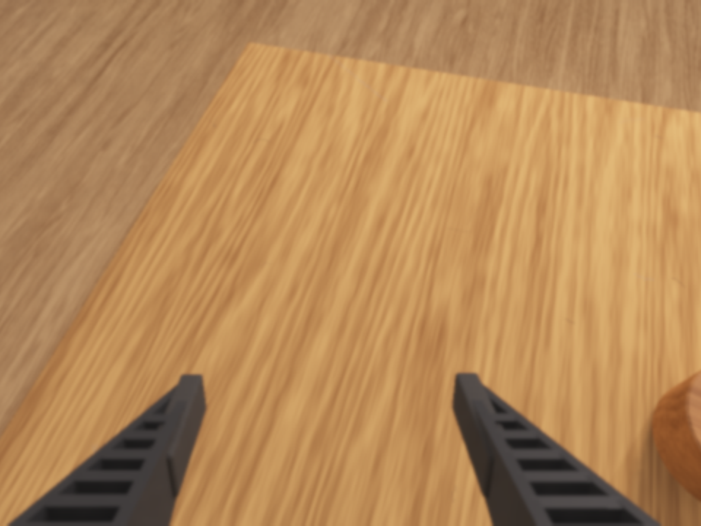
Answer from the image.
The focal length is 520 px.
- Would you say the spot at (159, 253) lies more than 0.2 meters from where the camera is? True or false?
- True
- distance from camera to the spot at (468, 361) (meters)?
- Approx. 0.217 meters
- At what distance from the camera does the spot at (419, 387) appear (meters)?
- Approx. 0.211 meters
